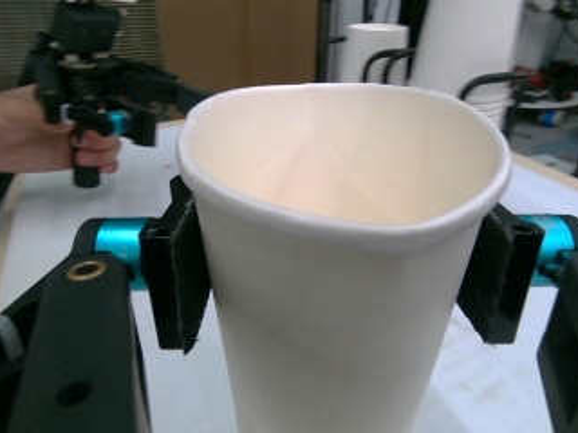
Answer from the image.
(1) What's the depth to the surface at 154,138? Answer in a sentence.
Solution: The picture puts the surface at 154,138 at a depth of 10.3 inches.
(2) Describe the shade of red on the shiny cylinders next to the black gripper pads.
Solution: The shiny cylinders are not red; they are bright teal blue.
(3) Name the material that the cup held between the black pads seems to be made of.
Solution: White paper
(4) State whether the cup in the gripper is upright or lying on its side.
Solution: Upright
